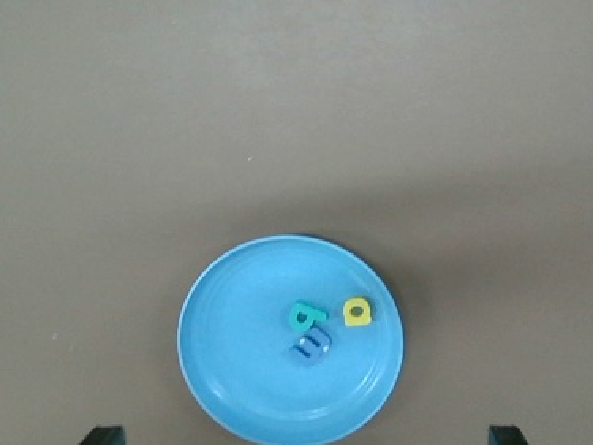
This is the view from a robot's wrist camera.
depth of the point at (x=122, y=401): 59.2 centimetres
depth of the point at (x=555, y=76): 50.2 centimetres
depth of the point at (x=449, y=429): 57.4 centimetres
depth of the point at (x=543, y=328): 54.7 centimetres
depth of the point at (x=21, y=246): 56.8 centimetres
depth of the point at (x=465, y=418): 57.1 centimetres
